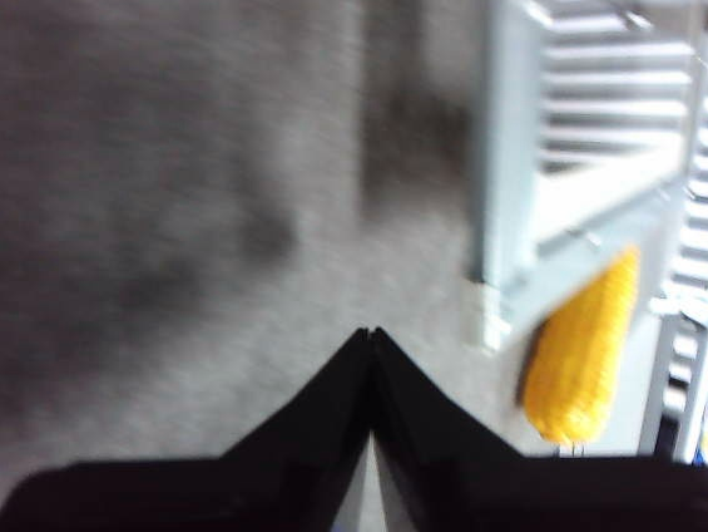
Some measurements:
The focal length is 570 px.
Homework: given the wrist camera view, must the robot's hand move up or down to point directly at the yellow corn near (569, 388)? Reply in plain English.
Answer:
Should be down.
Is the yellow corn near (569, 388) on the left or right of the gripper as seen in the photo? Reply in plain English.
Answer:
Easy: right.
So how far away from us is the yellow corn near (569, 388) in this picture? Reply in plain English.
Answer:
Its depth is about 29.2 centimeters.
